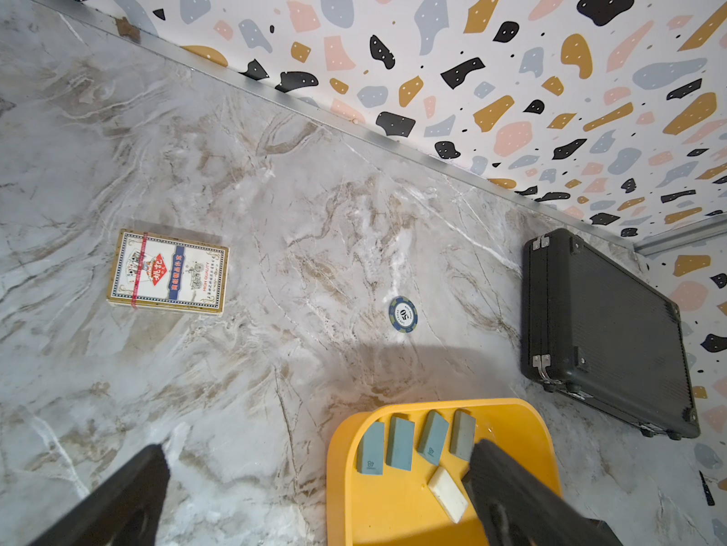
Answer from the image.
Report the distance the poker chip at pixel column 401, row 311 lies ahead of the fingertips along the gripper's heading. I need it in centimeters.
24.7 centimeters
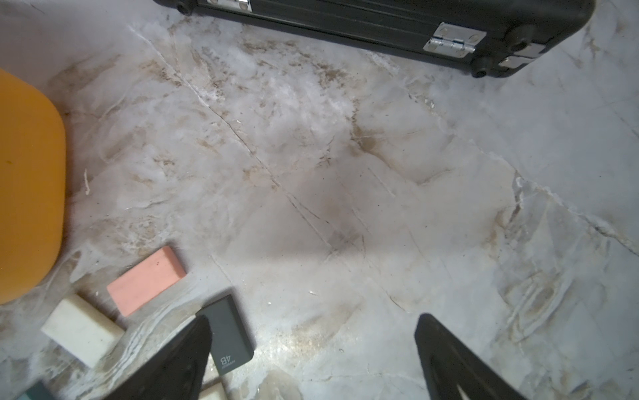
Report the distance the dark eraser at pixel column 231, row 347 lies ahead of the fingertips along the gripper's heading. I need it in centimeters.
3.4 centimeters
